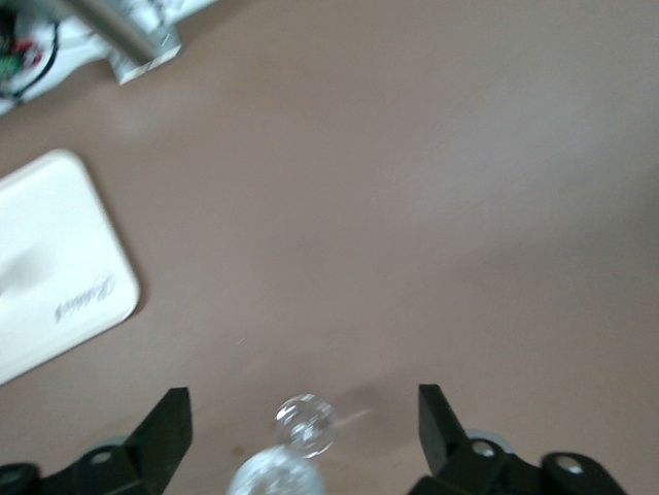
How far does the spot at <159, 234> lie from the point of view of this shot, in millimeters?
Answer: Approx. 478 mm
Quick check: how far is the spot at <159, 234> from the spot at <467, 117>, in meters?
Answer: Approx. 0.385 m
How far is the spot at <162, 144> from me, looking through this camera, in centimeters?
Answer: Approx. 47.9 cm
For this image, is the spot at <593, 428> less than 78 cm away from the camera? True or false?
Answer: True
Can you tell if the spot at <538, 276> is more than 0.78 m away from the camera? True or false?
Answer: False
